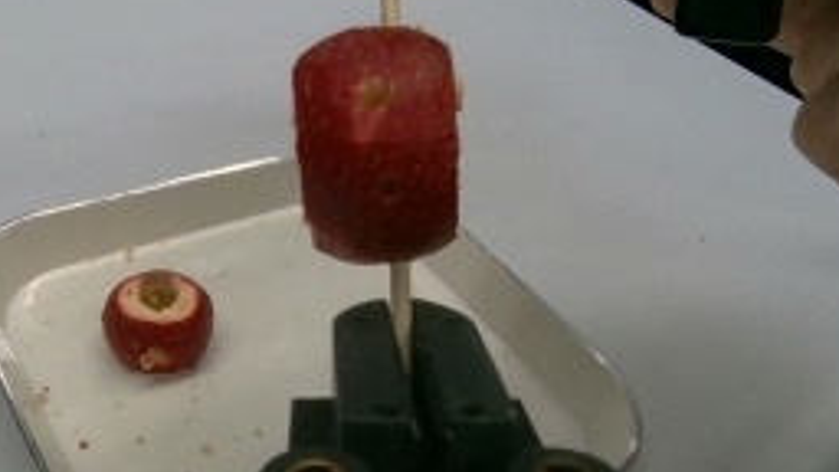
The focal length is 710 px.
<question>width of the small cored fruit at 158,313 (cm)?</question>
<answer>Around 2.8 centimeters across.</answer>
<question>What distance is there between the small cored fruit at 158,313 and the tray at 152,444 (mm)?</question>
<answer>Straight line: 34 millimeters.</answer>
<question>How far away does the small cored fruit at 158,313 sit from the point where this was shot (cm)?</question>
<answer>18.6 centimeters.</answer>
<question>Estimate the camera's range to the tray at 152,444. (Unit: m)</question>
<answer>It's 0.179 meters away.</answer>
